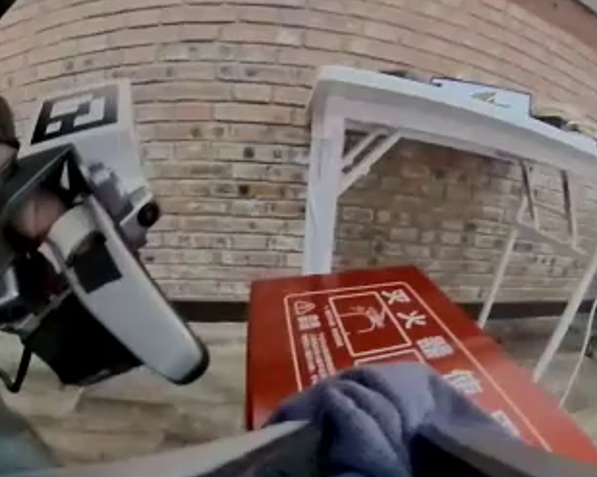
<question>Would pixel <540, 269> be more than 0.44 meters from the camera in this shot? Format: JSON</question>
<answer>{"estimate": true}</answer>
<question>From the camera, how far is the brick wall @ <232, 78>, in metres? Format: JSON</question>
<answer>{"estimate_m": 0.870}</answer>
